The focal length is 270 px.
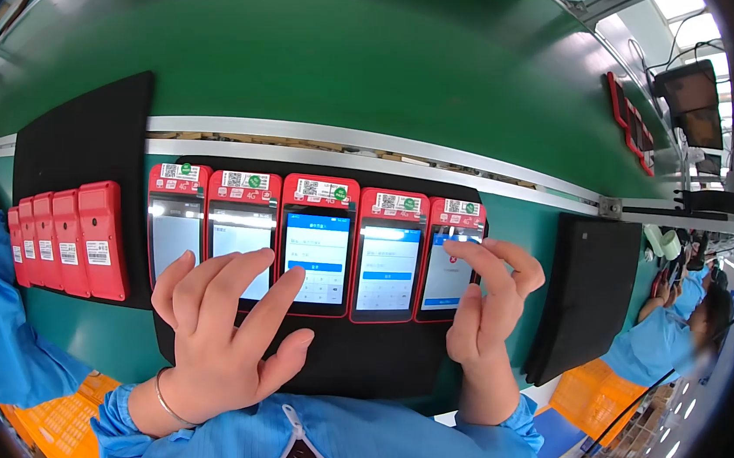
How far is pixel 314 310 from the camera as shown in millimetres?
220

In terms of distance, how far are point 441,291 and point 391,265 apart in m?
0.060

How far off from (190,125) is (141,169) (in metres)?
0.068

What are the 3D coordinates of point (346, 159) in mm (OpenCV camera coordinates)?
(-19, -63, 236)

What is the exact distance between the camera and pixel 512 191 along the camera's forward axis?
0.932ft

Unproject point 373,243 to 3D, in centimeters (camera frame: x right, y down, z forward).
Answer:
(0.6, 1.2, 22.0)

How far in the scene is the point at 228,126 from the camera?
0.709 ft

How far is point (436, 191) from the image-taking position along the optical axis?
243 millimetres

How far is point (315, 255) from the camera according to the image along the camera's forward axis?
213mm

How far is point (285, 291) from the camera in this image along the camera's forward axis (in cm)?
16.2

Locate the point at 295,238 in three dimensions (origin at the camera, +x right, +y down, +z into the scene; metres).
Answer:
(-0.056, 0.008, 0.208)

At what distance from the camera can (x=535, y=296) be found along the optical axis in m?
0.316

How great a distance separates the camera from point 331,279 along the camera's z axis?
0.218 m

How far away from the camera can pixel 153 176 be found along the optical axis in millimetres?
172

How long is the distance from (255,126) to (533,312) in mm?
417

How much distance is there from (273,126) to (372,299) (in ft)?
0.594

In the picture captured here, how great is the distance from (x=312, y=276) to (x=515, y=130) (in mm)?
544
